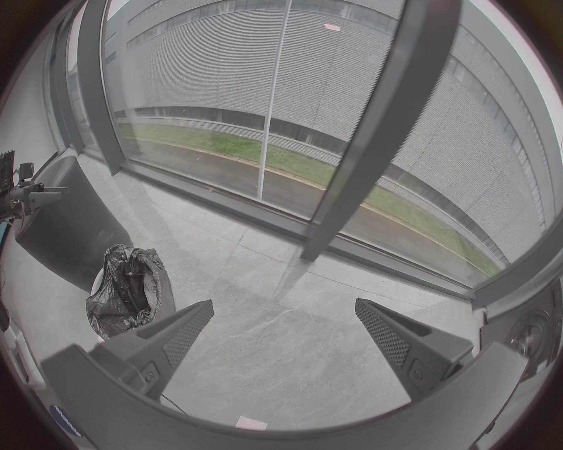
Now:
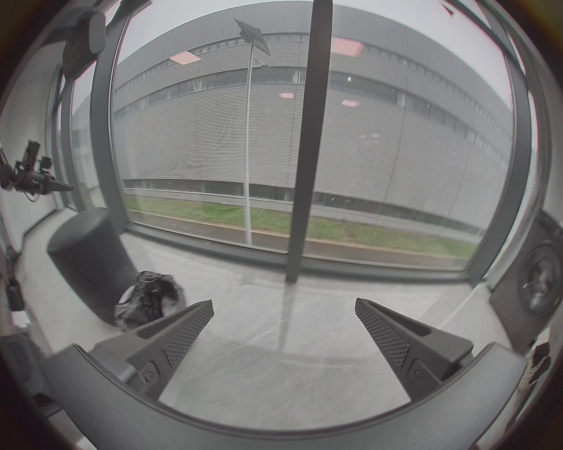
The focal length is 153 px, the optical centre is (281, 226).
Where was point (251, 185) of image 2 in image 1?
[279, 121]
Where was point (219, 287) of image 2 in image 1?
[218, 254]
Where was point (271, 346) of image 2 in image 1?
[272, 339]
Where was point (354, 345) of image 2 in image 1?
[357, 350]
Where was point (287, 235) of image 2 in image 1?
[314, 200]
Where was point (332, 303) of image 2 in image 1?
[347, 296]
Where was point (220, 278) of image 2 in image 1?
[221, 241]
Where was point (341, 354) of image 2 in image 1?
[342, 358]
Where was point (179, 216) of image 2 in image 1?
[177, 154]
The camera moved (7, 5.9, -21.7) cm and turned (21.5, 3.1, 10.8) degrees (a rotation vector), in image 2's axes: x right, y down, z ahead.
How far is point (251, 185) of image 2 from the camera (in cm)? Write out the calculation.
In image 1: (279, 121)
Lens distortion: too large to triangulate
Estimated depth: about 73.0 cm
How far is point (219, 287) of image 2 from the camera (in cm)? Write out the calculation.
In image 1: (218, 254)
Lens distortion: too large to triangulate
Estimated depth: about 69.9 cm
